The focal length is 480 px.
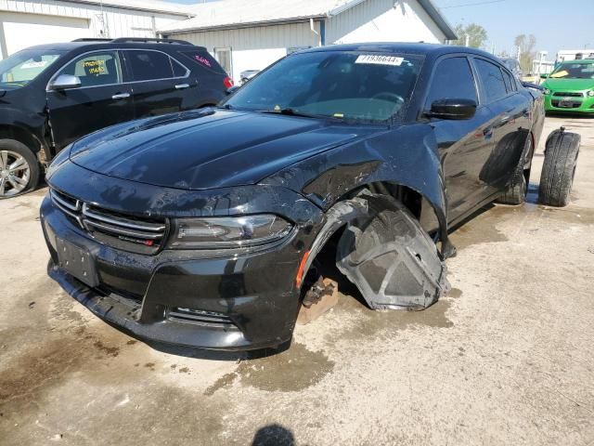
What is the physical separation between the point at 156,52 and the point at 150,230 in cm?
560

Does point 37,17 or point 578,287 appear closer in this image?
point 578,287

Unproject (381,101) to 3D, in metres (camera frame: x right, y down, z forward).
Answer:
(0.55, -0.78, 3.09)

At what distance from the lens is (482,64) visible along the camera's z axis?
4207mm

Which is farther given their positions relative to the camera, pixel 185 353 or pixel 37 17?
pixel 37 17

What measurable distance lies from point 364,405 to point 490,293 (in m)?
1.56

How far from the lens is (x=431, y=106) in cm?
311

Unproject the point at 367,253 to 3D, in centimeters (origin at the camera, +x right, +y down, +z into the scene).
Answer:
(41, 18, 278)

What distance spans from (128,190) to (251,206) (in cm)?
59

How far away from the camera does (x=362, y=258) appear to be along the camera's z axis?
2.77 metres

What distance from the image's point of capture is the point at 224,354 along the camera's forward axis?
2.58 meters

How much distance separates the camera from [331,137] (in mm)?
2584

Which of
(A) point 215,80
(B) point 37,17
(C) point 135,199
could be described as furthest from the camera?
(B) point 37,17

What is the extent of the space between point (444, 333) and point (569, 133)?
12.1 ft

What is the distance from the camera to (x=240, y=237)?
1992 millimetres

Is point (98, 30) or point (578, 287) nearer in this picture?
point (578, 287)

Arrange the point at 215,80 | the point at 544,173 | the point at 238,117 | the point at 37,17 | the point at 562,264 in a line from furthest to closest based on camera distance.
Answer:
the point at 37,17
the point at 215,80
the point at 544,173
the point at 562,264
the point at 238,117

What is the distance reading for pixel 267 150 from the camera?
2.37 metres

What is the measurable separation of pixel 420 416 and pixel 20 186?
5413mm

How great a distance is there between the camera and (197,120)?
312cm

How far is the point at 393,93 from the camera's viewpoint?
3123 millimetres

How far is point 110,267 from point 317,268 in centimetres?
112

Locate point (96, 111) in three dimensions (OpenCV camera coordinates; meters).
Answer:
(-2.55, -1.42, 6.10)
